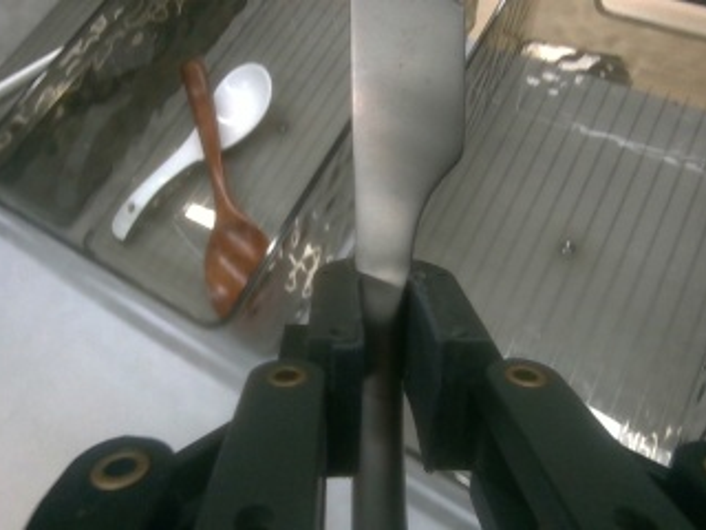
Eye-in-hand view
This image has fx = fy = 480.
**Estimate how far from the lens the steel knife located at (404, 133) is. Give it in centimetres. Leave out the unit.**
9.4

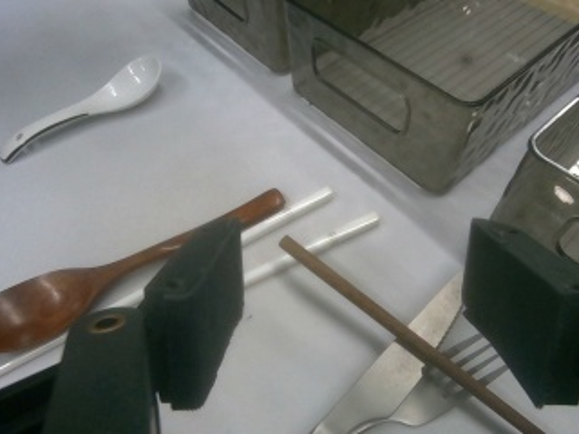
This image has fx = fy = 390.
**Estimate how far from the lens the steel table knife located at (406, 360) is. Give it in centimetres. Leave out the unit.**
18.0

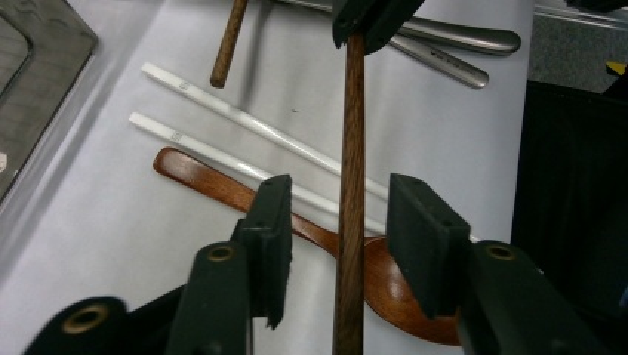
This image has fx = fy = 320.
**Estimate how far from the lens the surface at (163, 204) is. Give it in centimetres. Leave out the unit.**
17.1

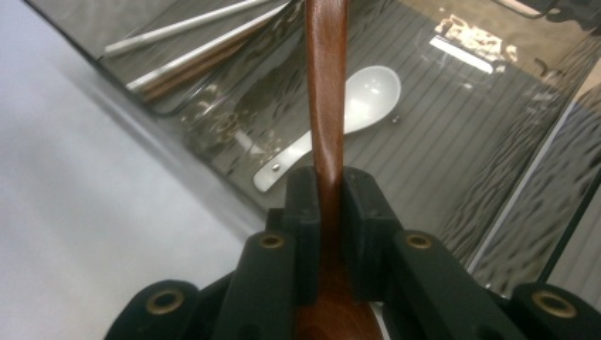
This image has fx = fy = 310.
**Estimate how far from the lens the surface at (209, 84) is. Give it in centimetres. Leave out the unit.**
17.9

